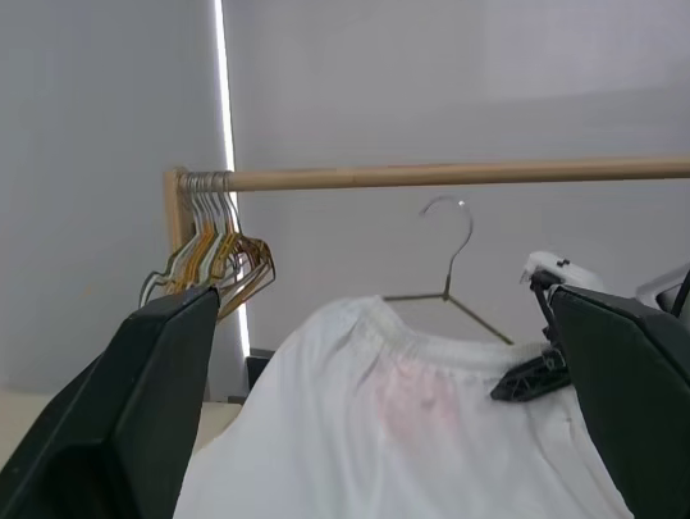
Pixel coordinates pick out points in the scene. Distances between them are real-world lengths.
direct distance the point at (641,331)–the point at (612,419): 18 millimeters
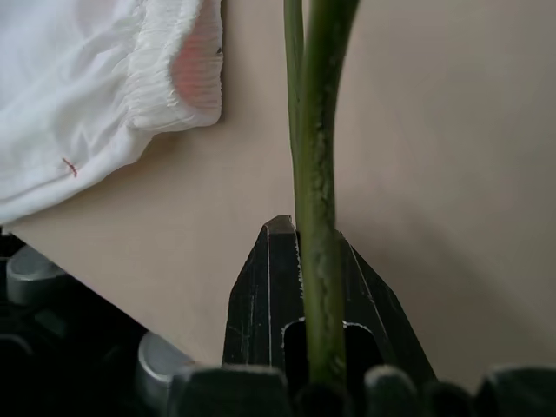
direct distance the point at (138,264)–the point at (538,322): 163 millimeters
